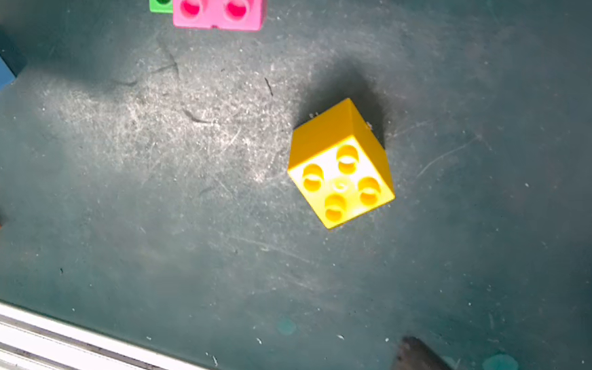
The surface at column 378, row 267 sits 27.4 centimeters from the camera.
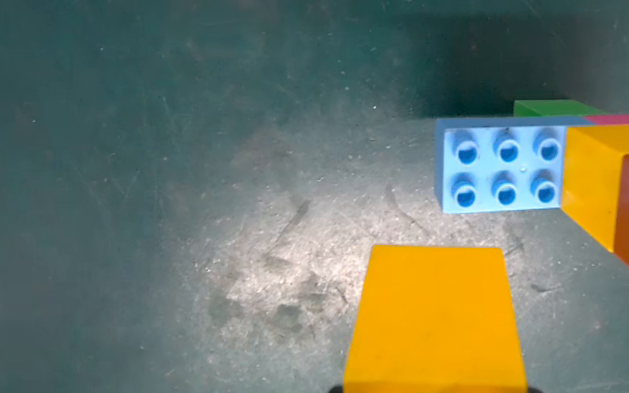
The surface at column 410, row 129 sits 22.0 centimeters from the camera.
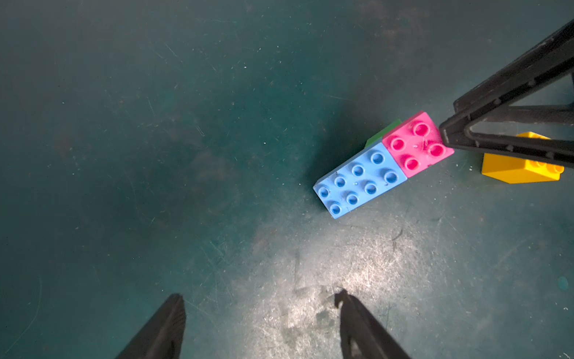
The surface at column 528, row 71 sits 12.4 centimeters from the camera.
